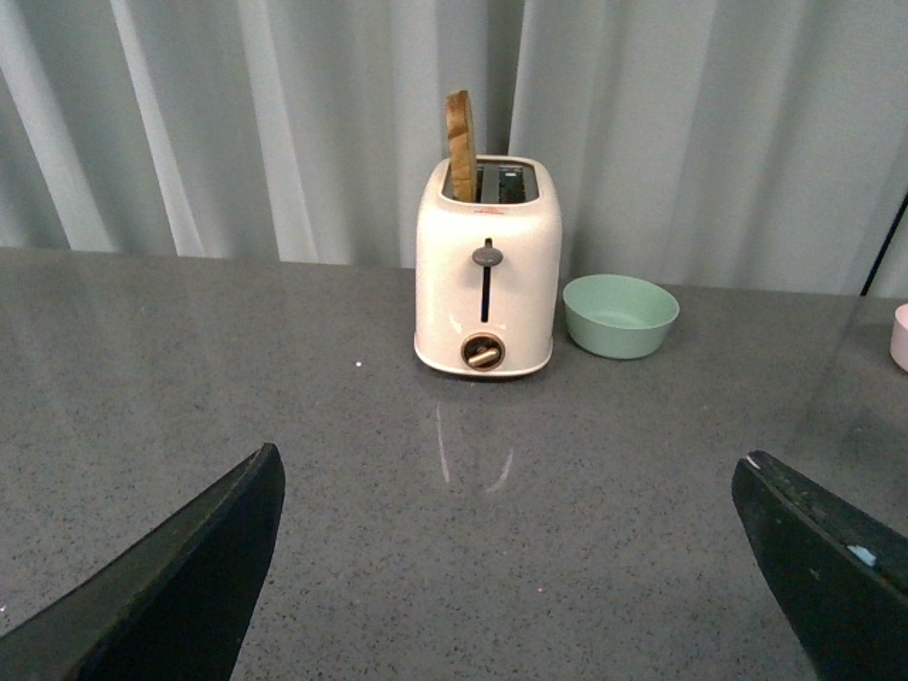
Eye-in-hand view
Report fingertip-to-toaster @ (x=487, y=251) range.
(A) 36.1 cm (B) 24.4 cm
A
